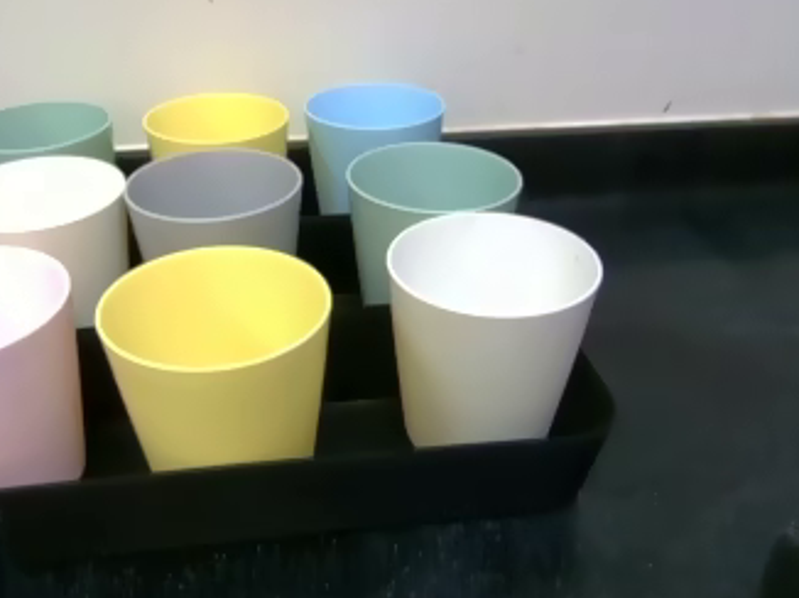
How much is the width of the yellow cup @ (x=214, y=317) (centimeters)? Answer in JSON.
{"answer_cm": 6.5}
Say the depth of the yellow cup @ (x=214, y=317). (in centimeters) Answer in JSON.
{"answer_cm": 30.1}
